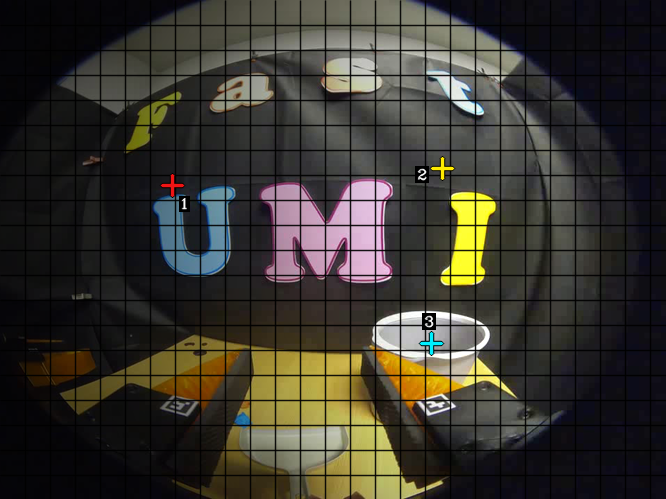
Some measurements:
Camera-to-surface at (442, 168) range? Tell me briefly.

The depth is 53.0 centimeters.

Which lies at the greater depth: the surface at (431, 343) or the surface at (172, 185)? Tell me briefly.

I'd go with the surface at (172, 185).

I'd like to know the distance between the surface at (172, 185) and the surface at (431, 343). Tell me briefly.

Looks like 88.0 centimeters.

